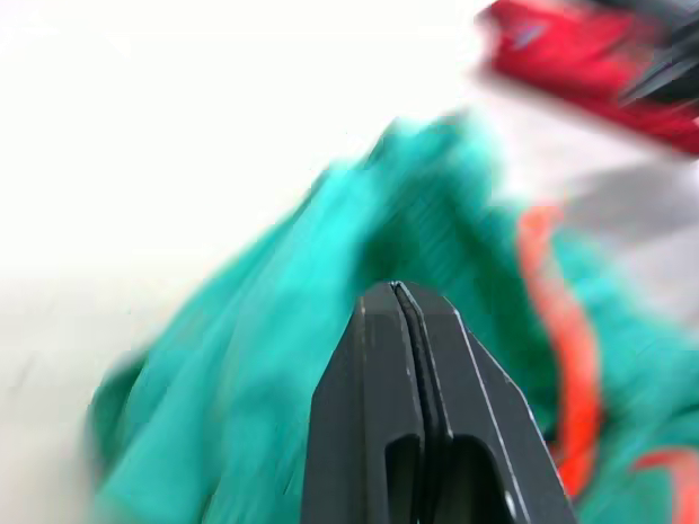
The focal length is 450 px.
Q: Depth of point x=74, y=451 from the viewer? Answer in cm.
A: 13.3cm
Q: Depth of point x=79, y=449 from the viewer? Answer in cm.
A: 13.4cm
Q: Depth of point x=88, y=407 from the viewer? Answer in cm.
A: 14.2cm
